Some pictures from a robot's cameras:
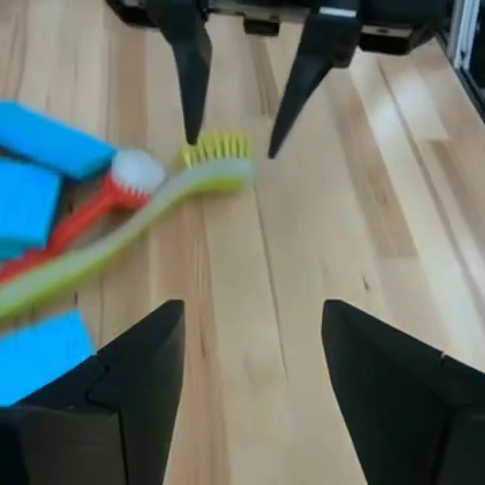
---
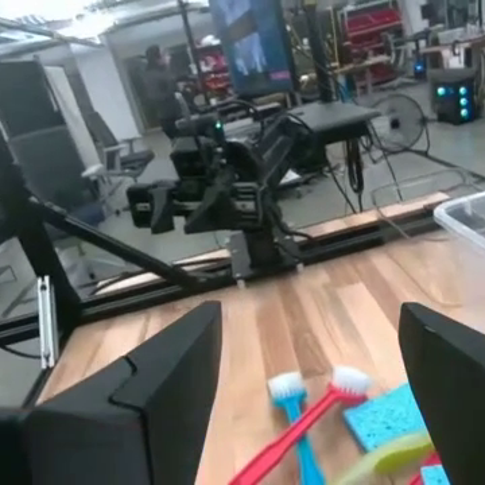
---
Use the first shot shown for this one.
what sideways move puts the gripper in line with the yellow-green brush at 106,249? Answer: Left 85 millimeters
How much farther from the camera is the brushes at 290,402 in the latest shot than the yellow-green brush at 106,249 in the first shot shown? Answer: 170 millimeters
